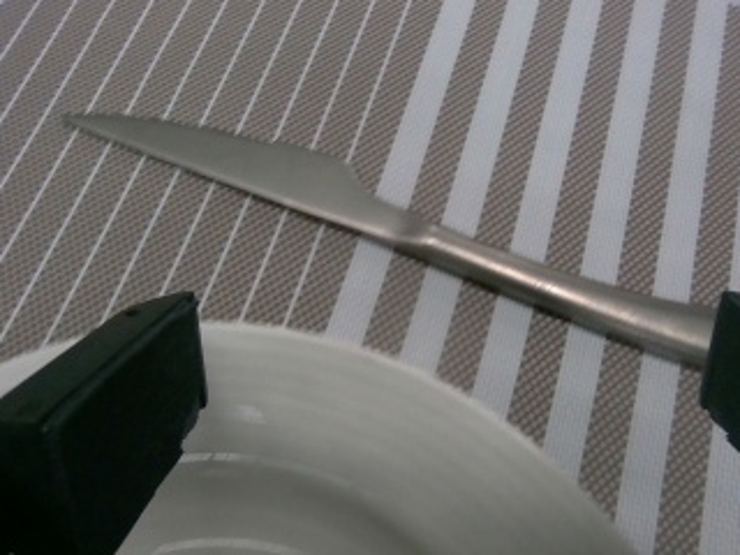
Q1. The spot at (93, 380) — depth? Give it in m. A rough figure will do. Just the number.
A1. 0.06

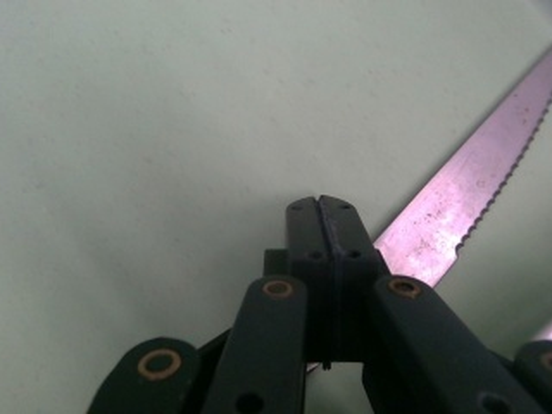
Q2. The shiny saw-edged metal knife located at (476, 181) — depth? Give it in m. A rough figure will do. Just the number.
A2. 0.11

